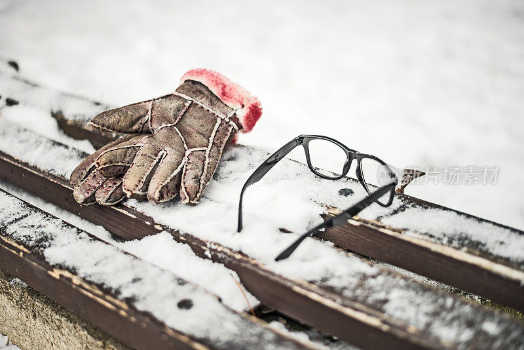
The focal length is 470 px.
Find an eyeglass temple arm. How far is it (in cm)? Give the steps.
Location: (337, 219)
Edge pixels: (274, 258), (395, 183)
Span in pixels = sqrt((395 - 274)^2 + (258 - 183)^2) = 142 px
Physical span: about 11.4 cm
Depth = focal length * physical span / span in pixels = 470 * 11.4 / 142 = 37.7 cm
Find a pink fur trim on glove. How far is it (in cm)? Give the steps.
Location: (229, 95)
Edge pixels: (191, 69), (259, 118)
Span in pixels = sqrt((259 - 191)^2 + (118 - 69)^2) = 84 px
Physical span: about 8.7 cm
Depth = focal length * physical span / span in pixels = 470 * 8.7 / 84 = 48.7 cm
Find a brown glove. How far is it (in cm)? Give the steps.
Location: (166, 142)
Edge pixels: (74, 197), (249, 94)
Span in pixels = sqrt((249 - 74)^2 + (197 - 94)^2) = 203 px
Physical span: about 19.4 cm
Depth = focal length * physical span / span in pixels = 470 * 19.4 / 203 = 44.9 cm
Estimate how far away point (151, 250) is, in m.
0.41
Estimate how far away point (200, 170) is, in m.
0.44
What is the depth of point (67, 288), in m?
0.38
